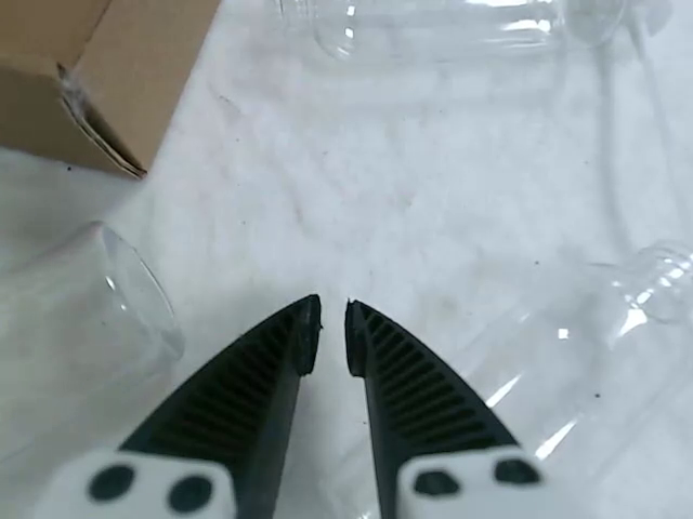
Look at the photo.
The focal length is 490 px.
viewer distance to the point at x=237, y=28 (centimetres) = 21.4
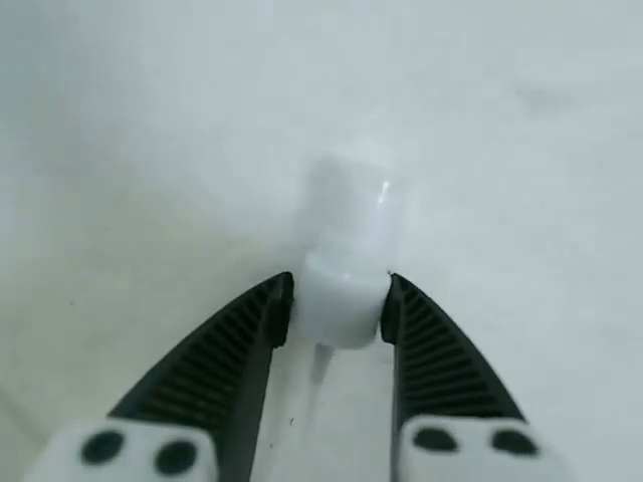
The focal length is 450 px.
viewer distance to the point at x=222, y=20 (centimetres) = 12.0
